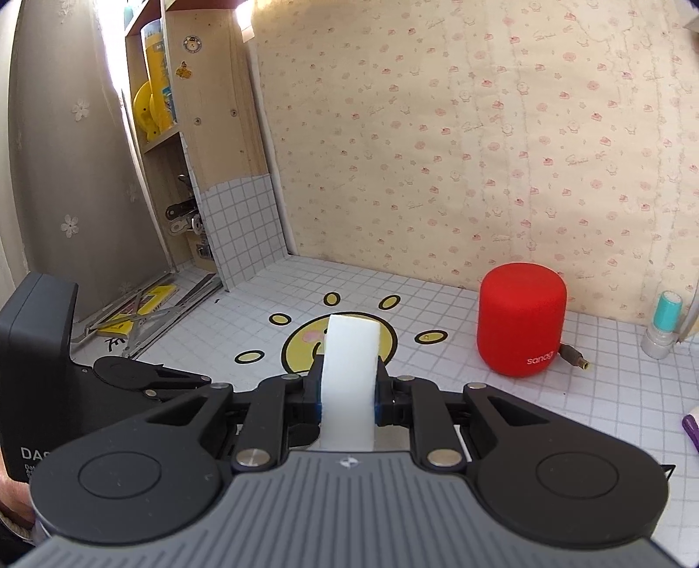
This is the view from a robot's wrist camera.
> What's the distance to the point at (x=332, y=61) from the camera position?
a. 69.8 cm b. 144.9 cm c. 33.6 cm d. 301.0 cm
c
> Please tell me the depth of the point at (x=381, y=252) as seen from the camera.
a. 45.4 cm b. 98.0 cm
a
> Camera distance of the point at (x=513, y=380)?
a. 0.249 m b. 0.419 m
a
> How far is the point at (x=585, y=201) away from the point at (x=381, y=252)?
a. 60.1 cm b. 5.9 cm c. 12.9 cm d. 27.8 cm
d
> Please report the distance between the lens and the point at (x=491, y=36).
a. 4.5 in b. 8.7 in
b
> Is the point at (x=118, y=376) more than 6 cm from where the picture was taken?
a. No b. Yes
b
